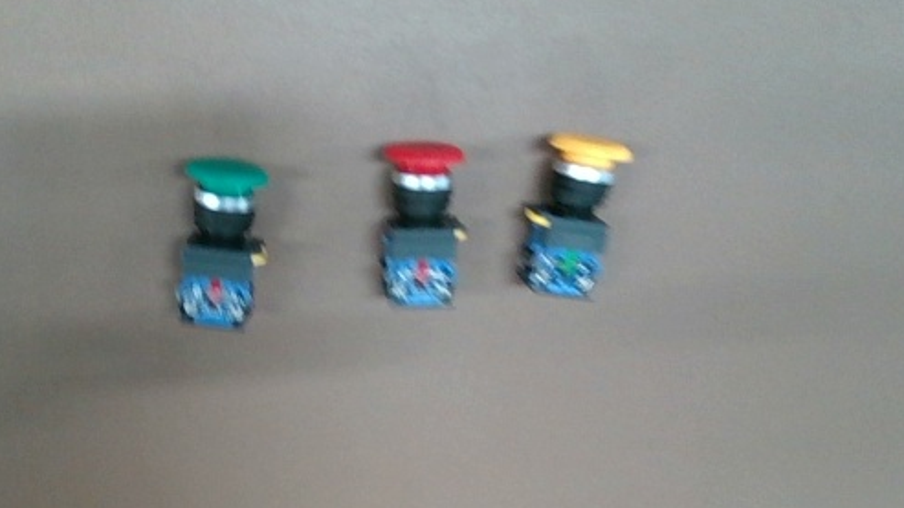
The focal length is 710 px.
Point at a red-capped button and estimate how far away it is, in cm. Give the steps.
Position in the image: (413, 156)
Opposite edges: (384, 157), (463, 157)
Apparent size = 463 - 384 = 79 px
True size ≈ 3.7 cm
Depth = focal length * true size / apparent size = 710 * 3.7 / 79 = 33.3 cm
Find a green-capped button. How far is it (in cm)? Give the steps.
Position in the image: (217, 175)
Opposite edges: (187, 174), (265, 180)
Apparent size = sqrt((265 - 187)^2 + (180 - 174)^2) = 78 px
True size ≈ 3.5 cm
Depth = focal length * true size / apparent size = 710 * 3.5 / 78 = 31.9 cm
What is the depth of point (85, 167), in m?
0.341
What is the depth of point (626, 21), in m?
0.344
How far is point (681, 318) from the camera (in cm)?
40.5
